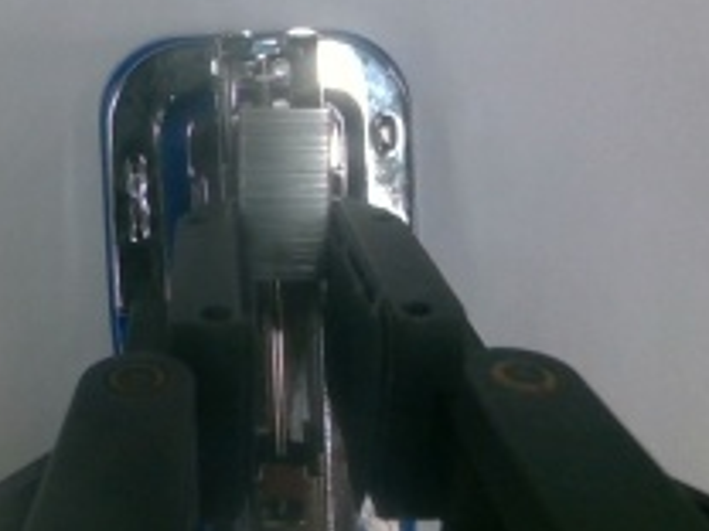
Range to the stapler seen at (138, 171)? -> roughly 4.9 inches
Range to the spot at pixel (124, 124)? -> roughly 4.9 inches
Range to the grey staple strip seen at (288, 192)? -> roughly 3.7 inches
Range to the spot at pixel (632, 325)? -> roughly 6.3 inches
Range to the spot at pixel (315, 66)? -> roughly 5.0 inches
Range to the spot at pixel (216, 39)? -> roughly 4.9 inches
